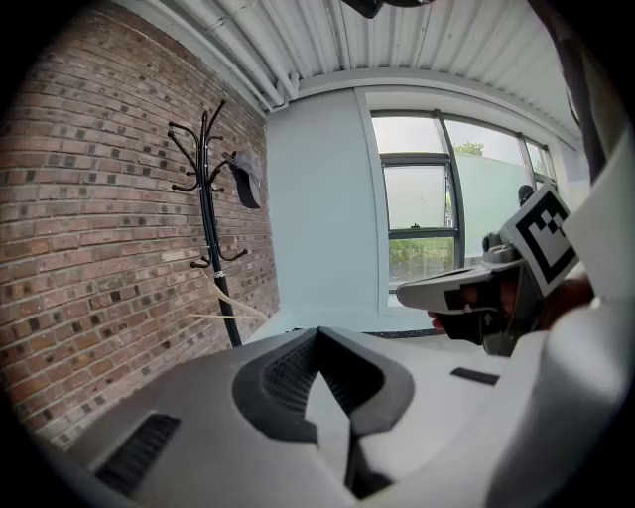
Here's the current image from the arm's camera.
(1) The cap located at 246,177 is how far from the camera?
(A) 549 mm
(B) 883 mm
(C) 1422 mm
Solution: (A)
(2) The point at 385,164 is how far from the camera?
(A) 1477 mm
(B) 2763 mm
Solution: (A)
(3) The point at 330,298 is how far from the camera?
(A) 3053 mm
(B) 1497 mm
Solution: (B)
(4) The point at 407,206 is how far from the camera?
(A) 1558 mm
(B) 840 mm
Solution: (A)
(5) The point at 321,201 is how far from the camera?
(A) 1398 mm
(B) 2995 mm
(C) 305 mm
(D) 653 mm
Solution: (A)
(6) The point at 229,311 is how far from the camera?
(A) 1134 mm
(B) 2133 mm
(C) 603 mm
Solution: (C)
